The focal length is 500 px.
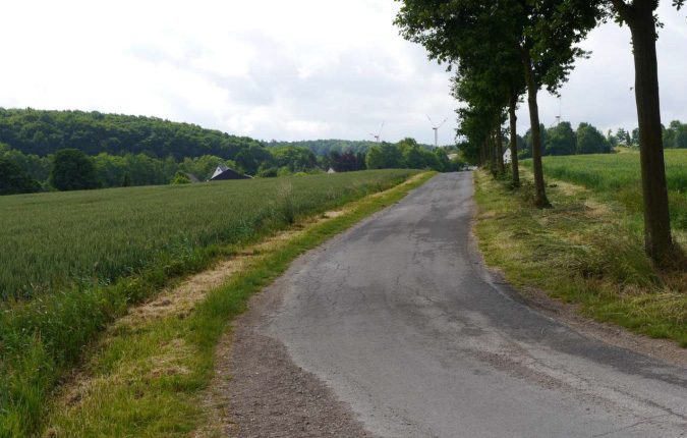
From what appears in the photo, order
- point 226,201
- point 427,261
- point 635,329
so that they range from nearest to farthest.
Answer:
point 635,329, point 427,261, point 226,201

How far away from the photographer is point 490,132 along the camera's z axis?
154 ft

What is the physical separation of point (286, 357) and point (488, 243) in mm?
7879

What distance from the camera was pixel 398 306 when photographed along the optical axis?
7715 mm

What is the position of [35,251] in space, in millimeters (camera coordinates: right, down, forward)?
(-7429, 772, 11961)

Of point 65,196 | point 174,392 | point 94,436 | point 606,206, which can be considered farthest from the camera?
point 65,196

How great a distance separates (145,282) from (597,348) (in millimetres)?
7546

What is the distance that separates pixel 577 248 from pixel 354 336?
473 centimetres

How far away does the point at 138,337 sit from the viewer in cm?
668

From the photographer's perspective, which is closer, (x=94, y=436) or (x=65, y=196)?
(x=94, y=436)

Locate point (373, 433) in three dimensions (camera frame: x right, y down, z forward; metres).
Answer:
(0.23, 1.70, 3.94)

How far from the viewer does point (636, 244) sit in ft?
26.5

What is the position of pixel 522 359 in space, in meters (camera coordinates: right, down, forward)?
(1.93, 1.51, 5.35)

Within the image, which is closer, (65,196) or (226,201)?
(226,201)

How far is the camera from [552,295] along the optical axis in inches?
305

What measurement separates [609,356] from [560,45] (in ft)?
33.2

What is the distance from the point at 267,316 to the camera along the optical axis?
25.0 feet

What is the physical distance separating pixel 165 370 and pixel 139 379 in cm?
28

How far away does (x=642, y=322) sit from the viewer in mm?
6184

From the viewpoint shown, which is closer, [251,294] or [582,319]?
[582,319]

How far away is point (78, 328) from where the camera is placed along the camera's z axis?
6699 millimetres

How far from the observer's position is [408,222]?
1762 centimetres

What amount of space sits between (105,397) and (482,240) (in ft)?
33.5
